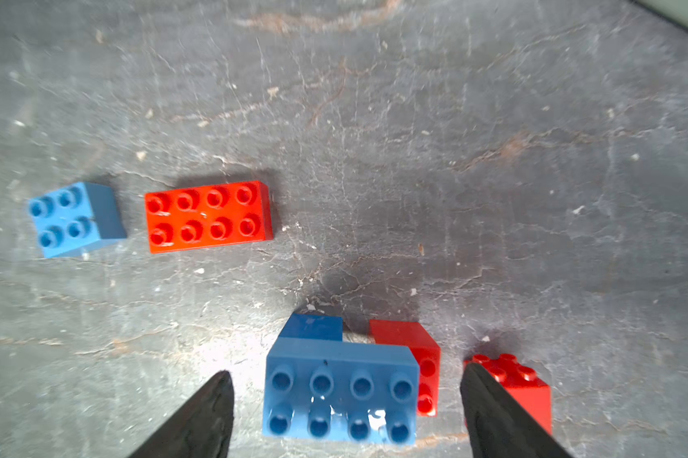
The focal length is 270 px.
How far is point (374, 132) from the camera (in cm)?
17.1
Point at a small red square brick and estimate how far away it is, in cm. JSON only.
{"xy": [518, 385], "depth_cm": 14.2}
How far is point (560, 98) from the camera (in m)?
0.17
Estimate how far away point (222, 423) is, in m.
0.09
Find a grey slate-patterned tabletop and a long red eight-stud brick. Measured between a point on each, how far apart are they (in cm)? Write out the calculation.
Grey slate-patterned tabletop: at (510, 127), depth ≈ 17.1 cm
Long red eight-stud brick: at (209, 216), depth ≈ 15.2 cm
Gap across the image ≈ 18.7 cm
Depth gap = 17.1 - 15.2 = 1.9 cm
Total distance = √(gap across the image² + depth gap²) = √(18.7² + 1.9²) = 18.8 cm
